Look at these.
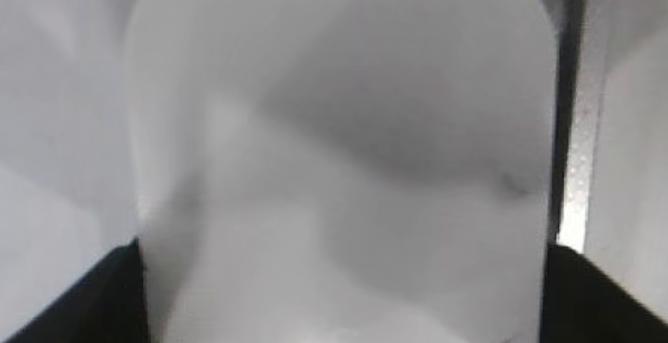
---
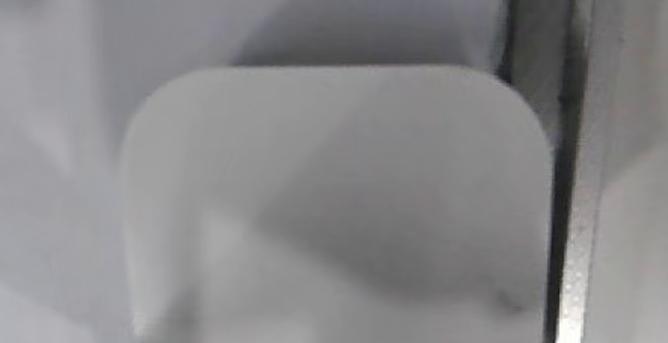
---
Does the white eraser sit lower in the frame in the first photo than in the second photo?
no
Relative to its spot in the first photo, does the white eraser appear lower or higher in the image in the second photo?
lower
